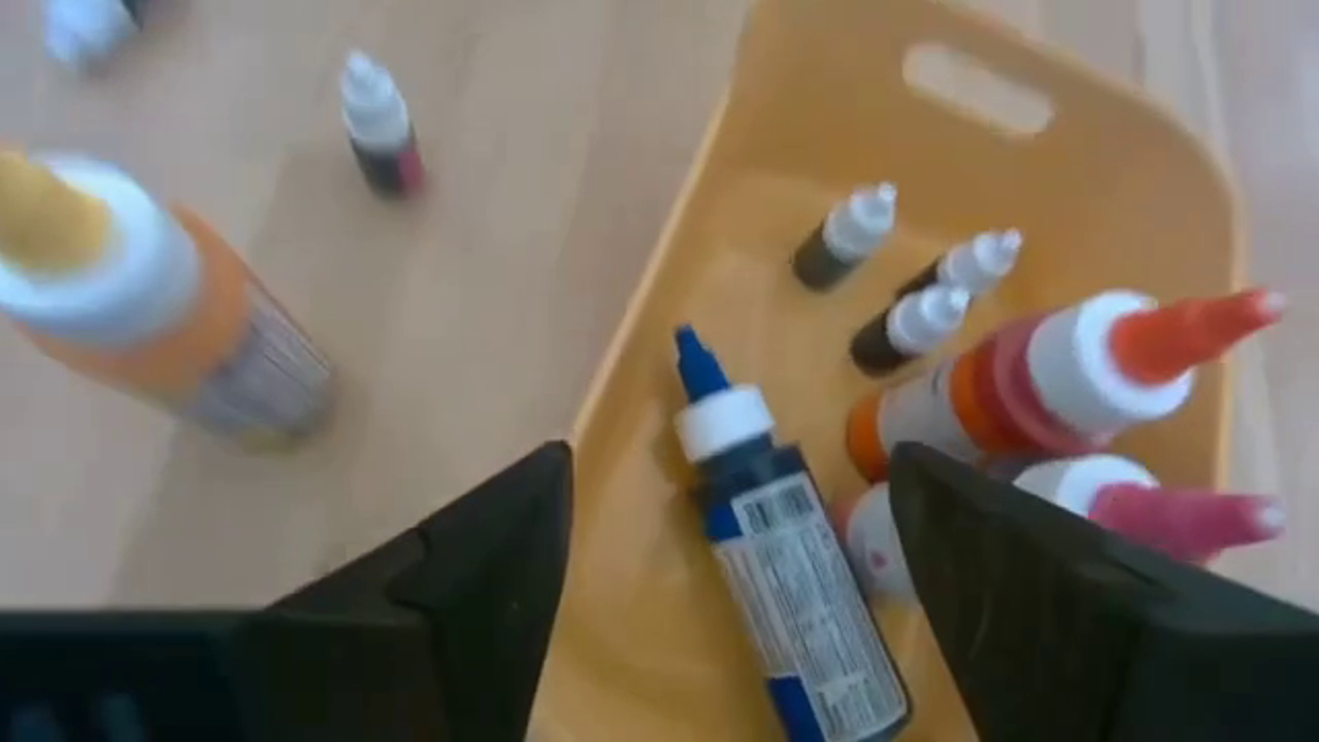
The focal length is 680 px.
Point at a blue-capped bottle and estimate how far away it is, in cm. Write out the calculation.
Position in the image: (780, 555)
Edges: (720, 560), (825, 517)
Apparent size = √((825 − 720)² + (560 − 517)²) = 113 px
Physical size ≈ 2.9 cm
Distance from the camera = focal length × physical size ÷ apparent size = 680 × 2.9 ÷ 113 = 17.5 cm
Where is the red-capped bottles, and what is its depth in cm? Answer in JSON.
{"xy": [1052, 380], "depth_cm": 14.1}
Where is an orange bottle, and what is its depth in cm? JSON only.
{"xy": [155, 299], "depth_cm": 11.3}
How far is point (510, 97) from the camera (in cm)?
23.7
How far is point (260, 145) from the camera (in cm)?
21.3
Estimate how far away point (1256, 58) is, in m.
0.331
